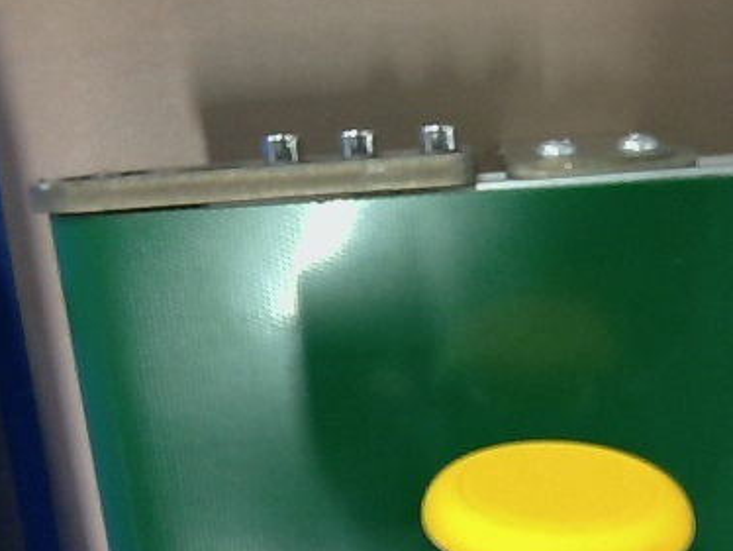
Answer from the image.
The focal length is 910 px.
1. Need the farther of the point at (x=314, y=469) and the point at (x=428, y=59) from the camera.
The point at (x=428, y=59)
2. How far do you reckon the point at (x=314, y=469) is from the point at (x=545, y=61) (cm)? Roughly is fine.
Approx. 11 cm
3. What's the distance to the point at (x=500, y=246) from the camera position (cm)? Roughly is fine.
Approx. 16 cm
